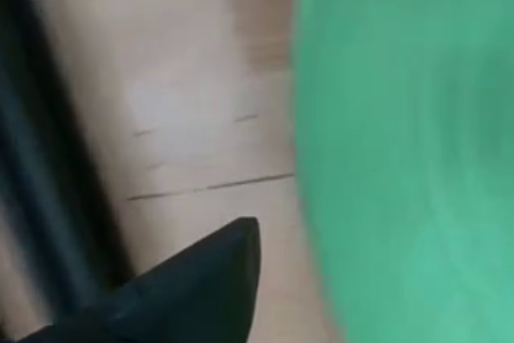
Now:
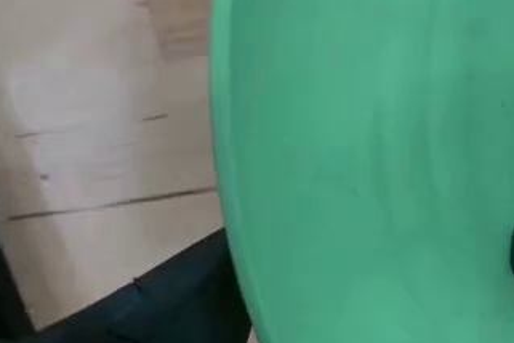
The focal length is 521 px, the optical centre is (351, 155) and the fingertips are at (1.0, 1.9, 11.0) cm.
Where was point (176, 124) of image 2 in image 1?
[261, 123]
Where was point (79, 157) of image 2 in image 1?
[184, 151]
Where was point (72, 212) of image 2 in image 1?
[177, 194]
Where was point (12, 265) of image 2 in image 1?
[128, 236]
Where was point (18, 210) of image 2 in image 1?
[135, 193]
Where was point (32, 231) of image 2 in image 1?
[146, 209]
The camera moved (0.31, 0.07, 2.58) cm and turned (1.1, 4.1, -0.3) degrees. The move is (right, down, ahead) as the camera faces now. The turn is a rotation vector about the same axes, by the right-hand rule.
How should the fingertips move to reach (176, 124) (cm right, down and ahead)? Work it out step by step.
Match in image 1: (261, 123)
Lens distortion: small
Corrected for the turn = (261, 123) rotated by (-1.1, -4.1, 0.3) degrees = (222, 132)
Shift in x = 222 - 176 = 46 px
Pixels from centre = 222 - 351 = -129 px
Depth = (focal length · move right - pixels from centre · move ahead) / shift = (521 · 0.31 - (-129) · 2.58) / 46 = (161.51 - (-332.82)) / 46 = 494.33 / 46 = 10.7 cm
Right of the camera = (x - centre x) · depth / focal length = (176 - 351) · 10.7 / 521 = -3.6 cm
Down from the camera = (y - centre y) · depth / focal length = (124 - 155) · 10.7 / 521 = -0.6 cm
From the fingertips = (right, down, depth) - fingertips = (-3.6, -0.6, 10.7) - (1.0, 1.9, 11.0) = (-4.6, -2.5, -0.3) cm
If I closed now, would that point be between the fingertips? no
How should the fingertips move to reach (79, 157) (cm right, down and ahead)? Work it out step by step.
Match in image 1: (184, 151)
Lens distortion: small
Corrected for the turn = (184, 151) rotated by (-1.1, -4.1, 0.3) degrees = (142, 160)
Shift in x = 142 - 79 = 63 px
Pixels from centre = 142 - 351 = -209 px
Depth = (focal length · move right - pixels from centre · move ahead) / shift = (521 · 0.31 - (-209) · 2.58) / 63 = (161.51 - (-539.22)) / 63 = 700.73 / 63 = 11.1 cm
Right of the camera = (x - centre x) · depth / focal length = (79 - 351) · 11.1 / 521 = -5.8 cm
Down from the camera = (y - centre y) · depth / focal length = (157 - 155) · 11.1 / 521 = 0.0 cm
From the fingertips = (right, down, depth) - fingertips = (-5.8, 0.0, 11.1) - (1.0, 1.9, 11.0) = (-6.8, -1.9, 0.1) cm
If I closed now, would that point be between the fingertips? no
